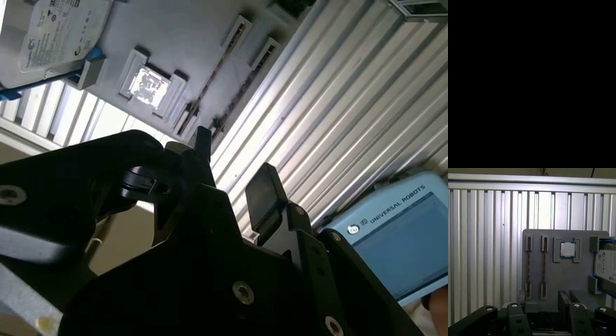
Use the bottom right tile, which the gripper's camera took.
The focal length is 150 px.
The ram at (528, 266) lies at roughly 34 centimetres from the camera.
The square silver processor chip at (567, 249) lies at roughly 33 centimetres from the camera.
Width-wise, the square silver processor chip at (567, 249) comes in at 3 centimetres.
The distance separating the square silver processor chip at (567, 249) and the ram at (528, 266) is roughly 10 centimetres.
